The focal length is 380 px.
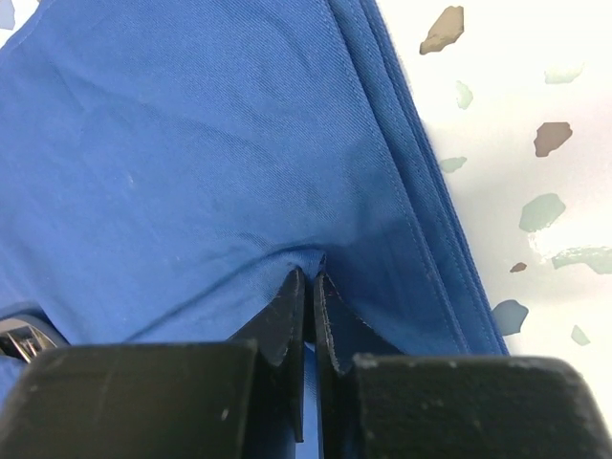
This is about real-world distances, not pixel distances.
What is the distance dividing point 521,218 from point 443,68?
0.054 m

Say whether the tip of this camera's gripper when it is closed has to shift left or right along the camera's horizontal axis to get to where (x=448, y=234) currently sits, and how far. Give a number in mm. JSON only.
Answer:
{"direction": "right", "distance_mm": 47}

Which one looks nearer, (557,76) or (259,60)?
(557,76)

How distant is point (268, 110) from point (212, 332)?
110mm

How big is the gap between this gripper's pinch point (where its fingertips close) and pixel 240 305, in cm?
4.0

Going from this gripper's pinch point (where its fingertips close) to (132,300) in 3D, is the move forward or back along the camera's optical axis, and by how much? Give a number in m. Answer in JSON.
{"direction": "forward", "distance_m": 0.050}

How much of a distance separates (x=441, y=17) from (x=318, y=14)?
37 mm

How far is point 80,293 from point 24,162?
0.076m

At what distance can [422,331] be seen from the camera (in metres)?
0.141

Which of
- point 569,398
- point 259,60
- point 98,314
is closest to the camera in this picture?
point 569,398

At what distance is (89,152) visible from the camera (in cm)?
17.2

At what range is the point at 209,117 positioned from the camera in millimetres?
143

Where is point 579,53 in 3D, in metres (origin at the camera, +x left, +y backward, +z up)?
(-0.072, -0.101, 0.049)

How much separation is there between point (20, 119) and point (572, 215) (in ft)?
0.783

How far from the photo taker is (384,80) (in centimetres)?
11.8

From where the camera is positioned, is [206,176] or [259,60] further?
[206,176]

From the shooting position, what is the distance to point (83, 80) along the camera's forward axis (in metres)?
0.160

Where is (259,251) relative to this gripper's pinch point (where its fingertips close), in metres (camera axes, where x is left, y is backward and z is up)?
(0.021, -0.007, 0.011)

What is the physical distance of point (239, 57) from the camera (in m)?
0.132

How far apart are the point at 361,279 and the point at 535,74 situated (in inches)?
3.37

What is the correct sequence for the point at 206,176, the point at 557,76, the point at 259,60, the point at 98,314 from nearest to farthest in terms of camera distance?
1. the point at 557,76
2. the point at 259,60
3. the point at 206,176
4. the point at 98,314

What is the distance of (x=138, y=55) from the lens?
0.145 m

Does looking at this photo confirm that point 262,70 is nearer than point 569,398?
No

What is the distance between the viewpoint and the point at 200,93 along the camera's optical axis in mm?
141

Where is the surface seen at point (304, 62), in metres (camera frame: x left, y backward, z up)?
(0.003, -0.124, 0.057)

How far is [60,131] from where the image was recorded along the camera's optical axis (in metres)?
0.175

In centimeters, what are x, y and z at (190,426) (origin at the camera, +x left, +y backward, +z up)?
(1.0, -3.0, -1.5)
